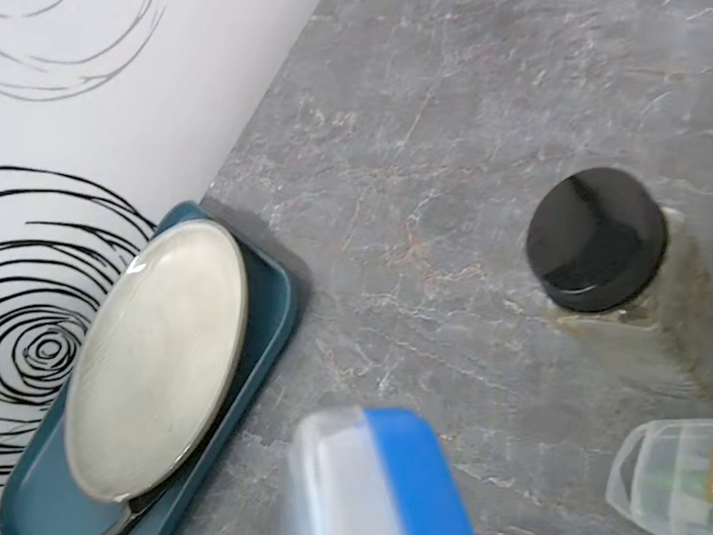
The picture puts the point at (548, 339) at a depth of 0.30 meters.
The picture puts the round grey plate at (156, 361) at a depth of 0.50 meters.
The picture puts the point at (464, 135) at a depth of 0.40 meters.
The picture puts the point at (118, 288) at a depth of 0.55 meters.
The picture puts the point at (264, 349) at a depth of 0.43 meters.
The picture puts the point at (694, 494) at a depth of 0.22 meters.
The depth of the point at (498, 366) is 0.31 meters.
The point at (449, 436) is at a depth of 0.32 meters.
